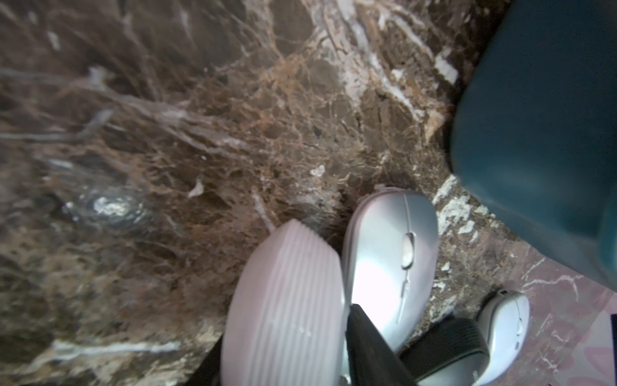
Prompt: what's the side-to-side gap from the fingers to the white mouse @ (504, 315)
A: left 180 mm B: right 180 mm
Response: B: right 180 mm

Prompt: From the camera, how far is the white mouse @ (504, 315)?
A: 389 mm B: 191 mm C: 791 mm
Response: B: 191 mm

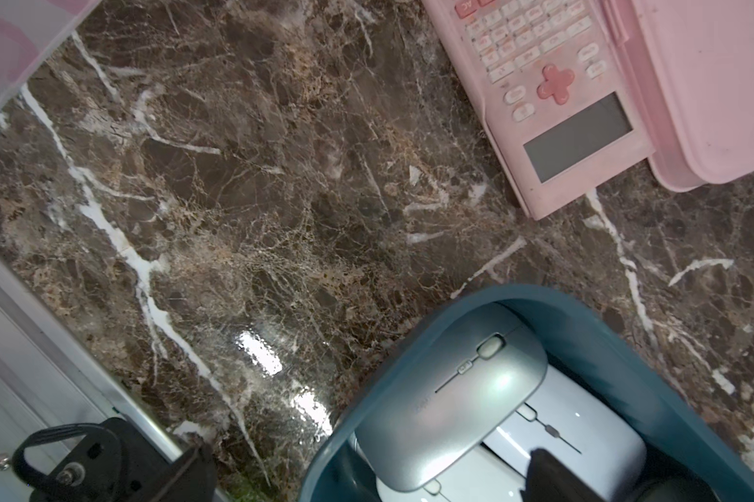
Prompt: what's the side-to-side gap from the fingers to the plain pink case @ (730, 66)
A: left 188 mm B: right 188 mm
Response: B: right 188 mm

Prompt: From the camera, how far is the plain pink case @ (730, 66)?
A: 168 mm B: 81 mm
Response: A: 168 mm

